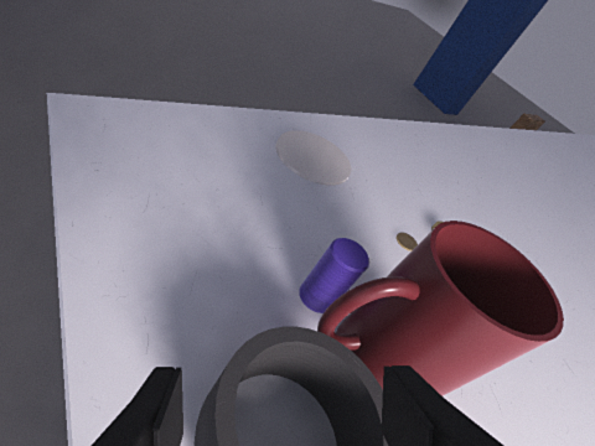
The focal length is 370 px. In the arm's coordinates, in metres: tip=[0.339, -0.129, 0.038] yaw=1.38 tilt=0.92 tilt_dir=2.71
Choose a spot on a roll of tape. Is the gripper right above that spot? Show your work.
Roll of tape: at (310, 371)
Going straight down, the gripper lands at: (235, 442)
Gap right in the image: about 0.053 m
Gap up in the image: about 0.047 m
Image right, in the arm's axes = (cos(yaw), sin(yaw)) = (cos(1.38), sin(1.38)) = (0.190, 0.982)
Image up, in the arm's axes = (-sin(yaw), cos(yaw)) = (-0.982, 0.190)
Move = gap right * image right + gap up * image up = 0.053 * (0.190, 0.982) + 0.047 * (-0.982, 0.190) = (-0.036, 0.061) m
Goal = tip + move = (0.339, -0.129) + (-0.036, 0.061) = (0.303, -0.068) m
Distance to move = sqrt((-0.036)^2 + 0.061^2) = 0.071 m
Lined up (within 0.02 m)? 0.071 >= 0.02, so no
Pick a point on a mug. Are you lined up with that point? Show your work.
Mug: at (443, 315)
Going straight down, the gripper lands at: (235, 442)
Gap right in the image: about 0.091 m
Gap up in the image: about 0.050 m
Image right, in the arm's axes = (cos(yaw), sin(yaw)) = (cos(1.38), sin(1.38)) = (0.190, 0.982)
Image up, in the arm's axes = (-sin(yaw), cos(yaw)) = (-0.982, 0.190)
Move = gap right * image right + gap up * image up = 0.091 * (0.190, 0.982) + 0.050 * (-0.982, 0.190) = (-0.032, 0.099) m
Goal = tip + move = (0.339, -0.129) + (-0.032, 0.099) = (0.307, -0.030) m
Distance to move = sqrt((-0.032)^2 + 0.099^2) = 0.104 m
Lined up (within 0.02 m)? 0.104 >= 0.02, so no
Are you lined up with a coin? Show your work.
Coin: at (405, 240)
Going straight down, the gripper lands at: (235, 442)
Gap right in the image: about 0.183 m
Gap up in the image: about 0.198 m
Image right, in the arm's axes = (cos(yaw), sin(yaw)) = (cos(1.38), sin(1.38)) = (0.190, 0.982)
Image up, in the arm's axes = (-sin(yaw), cos(yaw)) = (-0.982, 0.190)
Move = gap right * image right + gap up * image up = 0.183 * (0.190, 0.982) + 0.198 * (-0.982, 0.190) = (-0.160, 0.217) m
Goal = tip + move = (0.339, -0.129) + (-0.160, 0.217) = (0.179, 0.088) m
Distance to move = sqrt((-0.160)^2 + 0.217^2) = 0.270 m
Lined up (within 0.02 m)? 0.270 >= 0.02, so no
